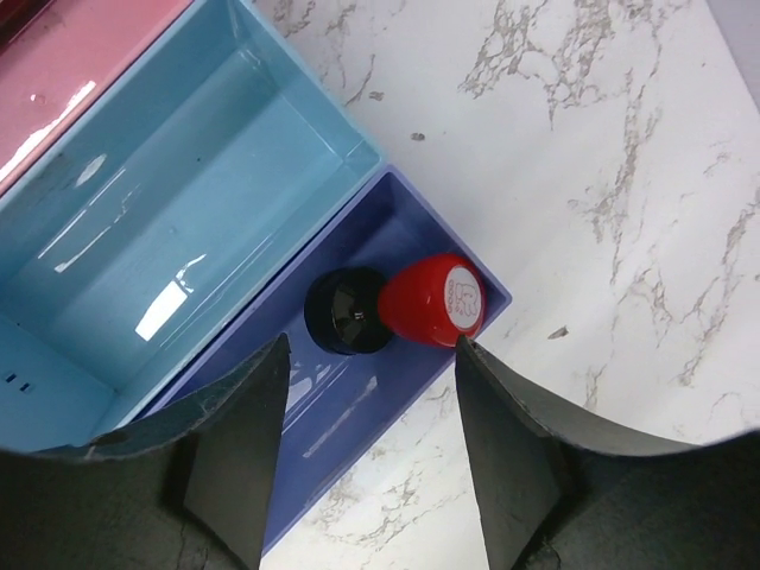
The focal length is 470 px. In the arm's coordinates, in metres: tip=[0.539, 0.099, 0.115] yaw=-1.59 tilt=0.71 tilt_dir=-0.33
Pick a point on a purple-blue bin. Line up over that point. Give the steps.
Purple-blue bin: at (347, 398)
Going straight down, the gripper lands at: (341, 311)
Error right in the picture ≈ 0.004 m
Error up in the picture ≈ -0.047 m
Picture right, in the arm's axes = (cos(yaw), sin(yaw)) = (cos(-1.59), sin(-1.59)) = (-0.019, -1.000)
Picture up, in the arm's axes = (-sin(yaw), cos(yaw)) = (1.000, -0.019)
Move = error right × picture right + error up × picture up = 0.004 × (-0.019, -1.000) + (-0.047) × (1.000, -0.019) = (-0.047, -0.003) m
New position = tip + move = (0.539, 0.099) + (-0.047, -0.003) = (0.492, 0.096) m
Distance to move = √((-0.047)² + (-0.003)²) = 0.047 m
Lined up to begin with (within 0.02 m)? 0.047 ≥ 0.02, so no
